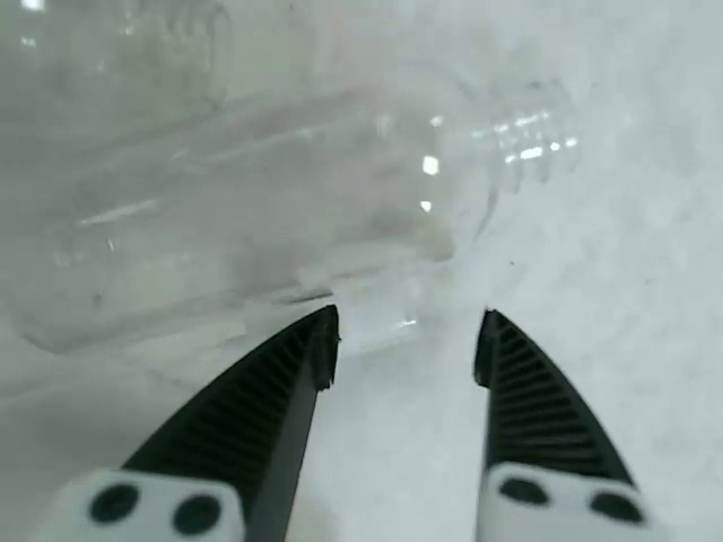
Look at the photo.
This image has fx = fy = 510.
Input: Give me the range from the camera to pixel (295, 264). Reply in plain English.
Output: About 0.139 m from the camera.
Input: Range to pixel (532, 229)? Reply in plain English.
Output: It's about 0.134 m away.
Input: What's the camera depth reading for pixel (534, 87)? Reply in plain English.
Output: Around 0.120 m.
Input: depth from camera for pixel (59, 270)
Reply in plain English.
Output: Looks like 0.139 m.
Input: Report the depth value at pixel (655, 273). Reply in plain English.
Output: Pixel (655, 273) sits about 0.138 m away.
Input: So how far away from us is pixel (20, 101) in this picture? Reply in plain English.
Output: The camera is 0.122 m from pixel (20, 101).
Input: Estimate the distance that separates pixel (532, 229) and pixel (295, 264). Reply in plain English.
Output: I'd say 0.064 m.
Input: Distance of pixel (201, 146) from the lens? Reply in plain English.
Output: Around 0.127 m.
